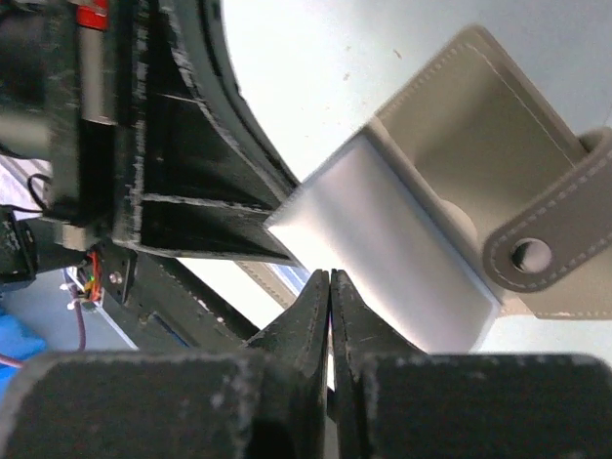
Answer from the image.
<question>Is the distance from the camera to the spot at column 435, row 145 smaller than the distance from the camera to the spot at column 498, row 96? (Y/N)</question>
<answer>N</answer>
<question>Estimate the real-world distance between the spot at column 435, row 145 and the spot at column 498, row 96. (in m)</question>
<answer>approximately 0.03 m</answer>
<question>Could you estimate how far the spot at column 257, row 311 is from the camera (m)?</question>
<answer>approximately 0.36 m</answer>
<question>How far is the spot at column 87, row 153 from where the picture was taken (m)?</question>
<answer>approximately 0.15 m</answer>
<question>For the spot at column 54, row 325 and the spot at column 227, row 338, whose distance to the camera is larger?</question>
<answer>the spot at column 54, row 325</answer>
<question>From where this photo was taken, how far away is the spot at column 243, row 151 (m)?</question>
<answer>approximately 0.16 m</answer>
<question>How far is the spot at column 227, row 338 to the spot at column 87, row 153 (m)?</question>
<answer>approximately 0.27 m</answer>
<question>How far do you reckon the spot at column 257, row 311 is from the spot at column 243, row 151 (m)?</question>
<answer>approximately 0.23 m</answer>
